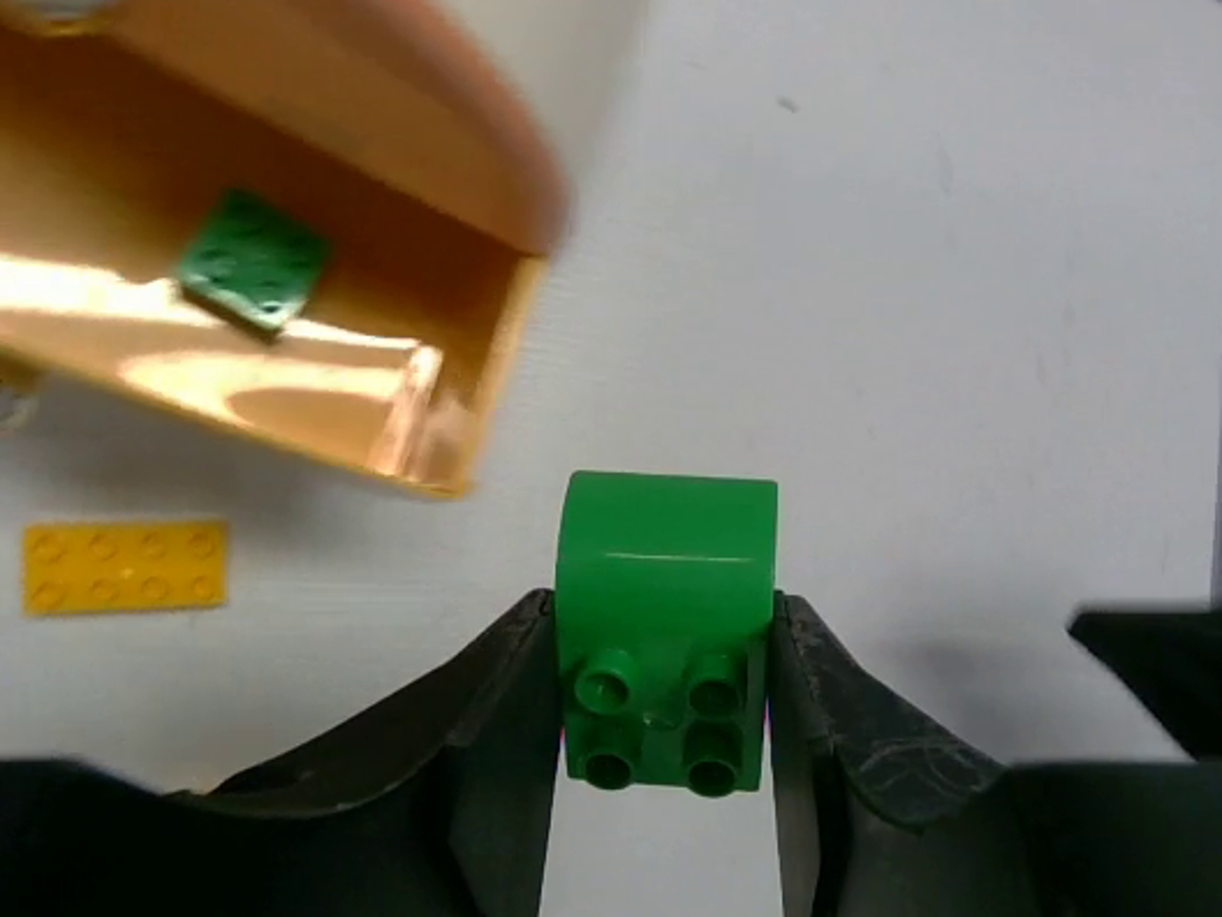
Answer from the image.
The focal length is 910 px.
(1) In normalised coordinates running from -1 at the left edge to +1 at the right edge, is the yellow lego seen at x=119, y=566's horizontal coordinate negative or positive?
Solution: Negative
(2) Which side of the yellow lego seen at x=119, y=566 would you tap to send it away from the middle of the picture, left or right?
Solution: Right
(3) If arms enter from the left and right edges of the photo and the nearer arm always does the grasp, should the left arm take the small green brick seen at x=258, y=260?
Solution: Yes
